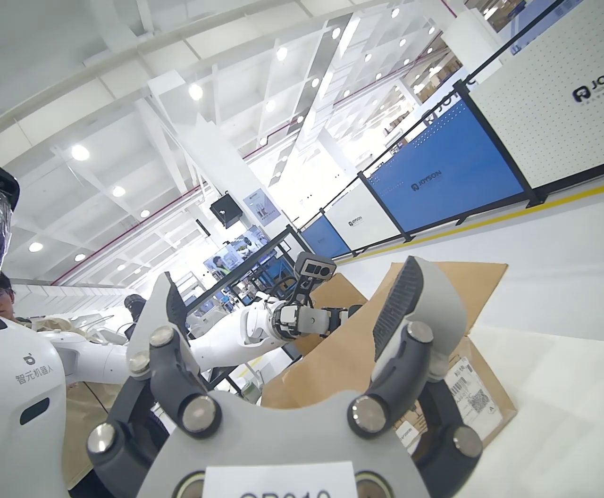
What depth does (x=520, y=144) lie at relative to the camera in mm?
1637

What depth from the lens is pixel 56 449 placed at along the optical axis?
13.86 inches

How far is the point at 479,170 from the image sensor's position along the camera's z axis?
2.00m

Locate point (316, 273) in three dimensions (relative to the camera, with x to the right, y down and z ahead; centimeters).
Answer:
(3.9, 4.0, 40.7)

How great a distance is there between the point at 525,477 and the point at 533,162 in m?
2.35

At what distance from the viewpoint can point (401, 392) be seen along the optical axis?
63 millimetres

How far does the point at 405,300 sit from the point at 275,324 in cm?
36.2

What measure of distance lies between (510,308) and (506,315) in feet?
0.18

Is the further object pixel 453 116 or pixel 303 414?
pixel 453 116

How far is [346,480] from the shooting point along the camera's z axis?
0.156 ft

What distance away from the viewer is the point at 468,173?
2.09 metres

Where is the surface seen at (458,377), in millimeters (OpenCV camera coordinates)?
(227, 171, 305)

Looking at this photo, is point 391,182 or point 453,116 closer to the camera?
point 453,116

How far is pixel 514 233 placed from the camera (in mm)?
1671

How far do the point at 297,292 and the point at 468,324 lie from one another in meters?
0.27

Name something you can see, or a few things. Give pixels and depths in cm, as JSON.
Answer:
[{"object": "box", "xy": [481, 372], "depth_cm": 31.2}]

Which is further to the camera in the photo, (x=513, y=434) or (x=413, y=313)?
(x=513, y=434)

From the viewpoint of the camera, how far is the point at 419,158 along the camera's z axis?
2363 mm
